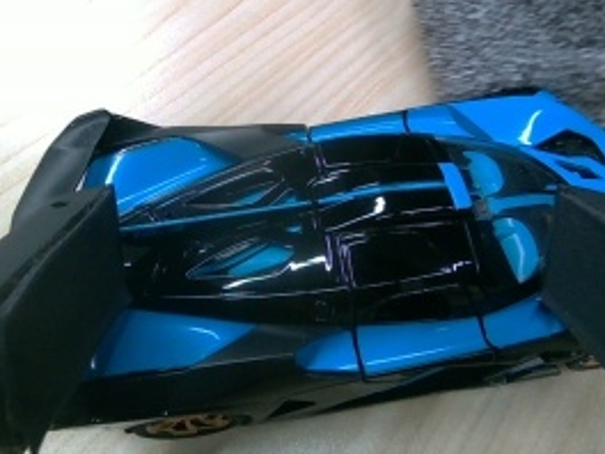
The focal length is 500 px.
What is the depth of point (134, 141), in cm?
11.7
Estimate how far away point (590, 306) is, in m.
0.078
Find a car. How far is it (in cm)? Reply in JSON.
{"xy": [333, 244], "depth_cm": 9.9}
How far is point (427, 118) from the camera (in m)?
0.126
